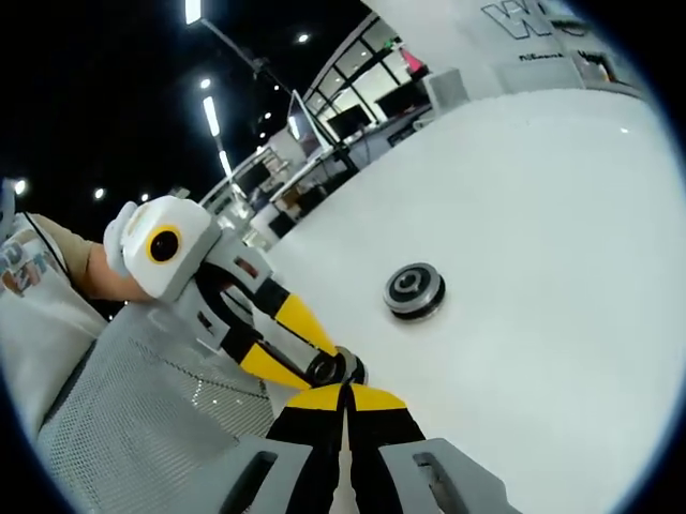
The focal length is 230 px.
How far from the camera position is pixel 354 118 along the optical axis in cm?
217.7

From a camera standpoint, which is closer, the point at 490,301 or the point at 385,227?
the point at 490,301

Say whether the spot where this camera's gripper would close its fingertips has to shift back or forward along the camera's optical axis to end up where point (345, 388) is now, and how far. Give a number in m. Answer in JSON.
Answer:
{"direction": "back", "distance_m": 0.025}

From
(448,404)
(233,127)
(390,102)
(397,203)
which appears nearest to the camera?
(448,404)

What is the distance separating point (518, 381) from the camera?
0.077 m

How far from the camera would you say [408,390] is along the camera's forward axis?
0.114m

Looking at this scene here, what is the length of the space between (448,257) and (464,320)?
0.064 metres

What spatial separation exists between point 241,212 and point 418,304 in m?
4.846

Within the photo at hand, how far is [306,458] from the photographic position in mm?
44

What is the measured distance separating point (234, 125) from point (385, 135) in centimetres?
288.4

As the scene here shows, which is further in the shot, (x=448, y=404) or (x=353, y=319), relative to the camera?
(x=353, y=319)

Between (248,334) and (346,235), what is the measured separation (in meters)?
0.226

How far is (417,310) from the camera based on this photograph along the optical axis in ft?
0.452

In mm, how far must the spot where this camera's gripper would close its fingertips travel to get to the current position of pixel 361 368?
14

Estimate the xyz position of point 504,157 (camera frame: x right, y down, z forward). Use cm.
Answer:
(21.7, -15.7, 22.3)

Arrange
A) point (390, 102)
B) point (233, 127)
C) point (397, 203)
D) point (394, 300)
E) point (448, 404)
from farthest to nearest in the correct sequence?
point (233, 127) > point (390, 102) > point (397, 203) > point (394, 300) > point (448, 404)

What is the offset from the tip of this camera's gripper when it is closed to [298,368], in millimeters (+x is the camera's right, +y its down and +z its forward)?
(-36, 4, 19)

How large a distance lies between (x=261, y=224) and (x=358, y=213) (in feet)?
11.601

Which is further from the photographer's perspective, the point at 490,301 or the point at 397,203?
the point at 397,203

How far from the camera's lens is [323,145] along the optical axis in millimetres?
617

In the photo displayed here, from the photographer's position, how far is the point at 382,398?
8.4 centimetres

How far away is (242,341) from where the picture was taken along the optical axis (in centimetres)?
13.5

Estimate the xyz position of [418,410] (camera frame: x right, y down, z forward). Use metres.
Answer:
(0.039, 0.074, 0.101)

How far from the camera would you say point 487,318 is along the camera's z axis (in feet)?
0.375

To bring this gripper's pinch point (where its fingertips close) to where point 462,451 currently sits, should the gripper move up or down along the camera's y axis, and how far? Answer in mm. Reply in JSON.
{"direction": "down", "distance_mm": 21}

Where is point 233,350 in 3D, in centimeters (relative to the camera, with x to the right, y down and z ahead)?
(-7.5, 5.2, 13.3)

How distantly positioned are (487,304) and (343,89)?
4367mm
